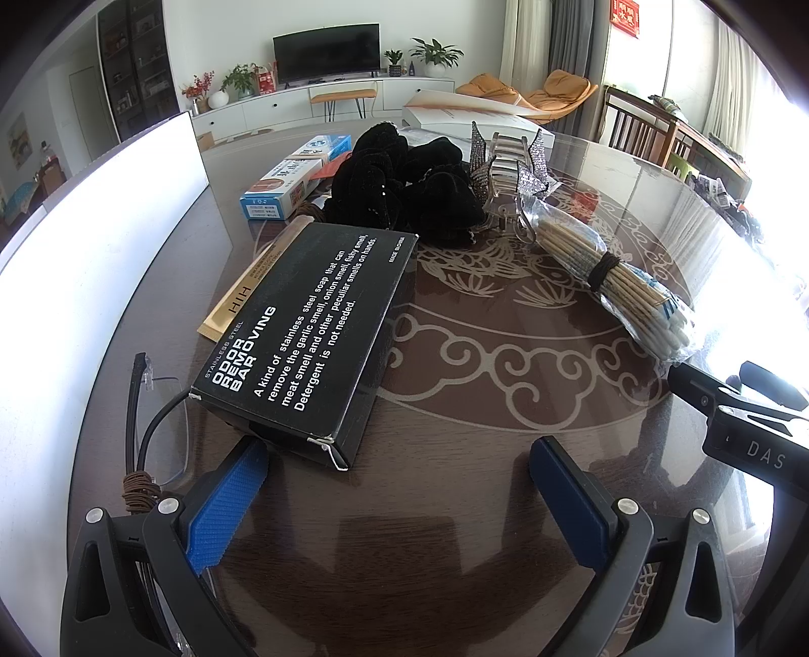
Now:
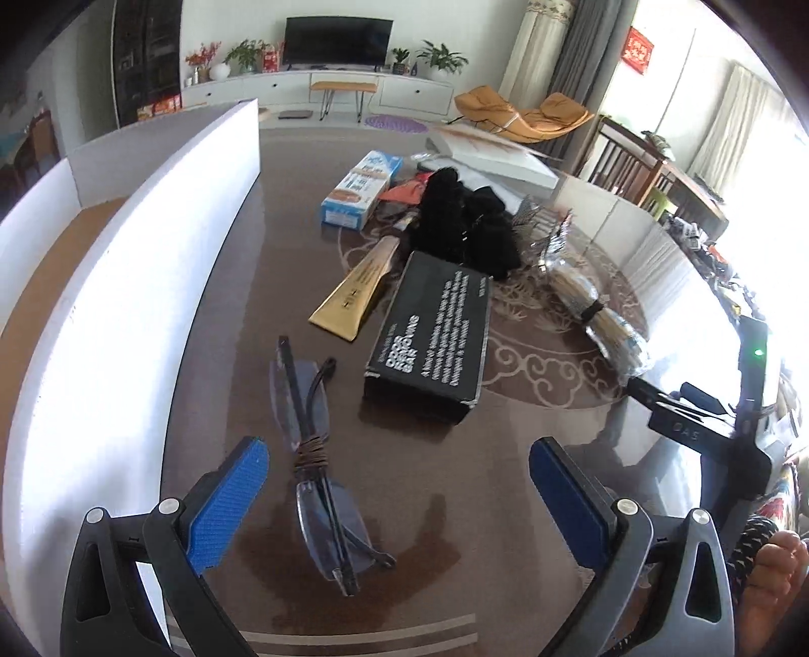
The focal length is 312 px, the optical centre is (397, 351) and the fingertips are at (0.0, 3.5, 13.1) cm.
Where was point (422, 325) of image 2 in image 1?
[277, 319]
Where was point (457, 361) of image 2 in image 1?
[315, 368]
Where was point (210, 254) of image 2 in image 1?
[133, 274]
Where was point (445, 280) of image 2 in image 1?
[338, 250]
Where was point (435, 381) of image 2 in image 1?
[271, 404]
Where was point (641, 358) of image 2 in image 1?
[686, 332]
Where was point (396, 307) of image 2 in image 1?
[253, 298]
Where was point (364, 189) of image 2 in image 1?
[292, 173]
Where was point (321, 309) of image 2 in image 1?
[211, 317]
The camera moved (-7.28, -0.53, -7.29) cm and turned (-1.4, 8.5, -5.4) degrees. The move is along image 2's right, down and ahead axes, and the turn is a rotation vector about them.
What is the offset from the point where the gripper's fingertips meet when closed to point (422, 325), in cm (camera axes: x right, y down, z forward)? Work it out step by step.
Match in image 1: (277, 319)
Lens distortion: small
Without the rotation = (277, 319) rotated by (1.4, -8.5, 5.4) degrees = (224, 294)
Shift in x = 224 - 422 = -198 px
Pixels from centre = 224 - 397 = -173 px
Depth = (focal length * move right - pixels from centre * move ahead) / shift = (312 * (-7.28) - (-173) * (-7.29)) / (-198) = (-2271.36 - 1261.17) / (-198) = -3532.53 / (-198) = 17.8 cm
Right of the camera = (x - centre x) * depth / focal length = (422 - 397) * 17.8 / 312 = 1.4 cm
Down from the camera = (y - centre y) * depth / focal length = (325 - 351) * 17.8 / 312 = -1.5 cm
Offset = (right, down, depth) - fingertips = (1.4, -1.5, 17.8) - (0.0, 3.5, 13.1) = (1.4, -5.0, 4.7) cm
If I closed now, would that point be between the fingertips? no
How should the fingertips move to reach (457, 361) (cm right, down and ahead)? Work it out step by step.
Match in image 1: (315, 368)
Lens distortion: small
Without the rotation = (315, 368) rotated by (1.4, -8.5, 5.4) degrees = (262, 351)
Shift in x = 262 - 457 = -195 px
Pixels from centre = 262 - 397 = -135 px
Depth = (focal length * move right - pixels from centre * move ahead) / shift = (312 * (-7.28) - (-135) * (-7.29)) / (-195) = (-2271.36 - 984.15) / (-195) = -3255.51 / (-195) = 16.7 cm
Right of the camera = (x - centre x) * depth / focal length = (457 - 397) * 16.7 / 312 = 3.2 cm
Down from the camera = (y - centre y) * depth / focal length = (361 - 351) * 16.7 / 312 = 0.5 cm
Offset = (right, down, depth) - fingertips = (3.2, 0.5, 16.7) - (0.0, 3.5, 13.1) = (3.2, -3.0, 3.6) cm
If I closed now, would that point be between the fingertips? no
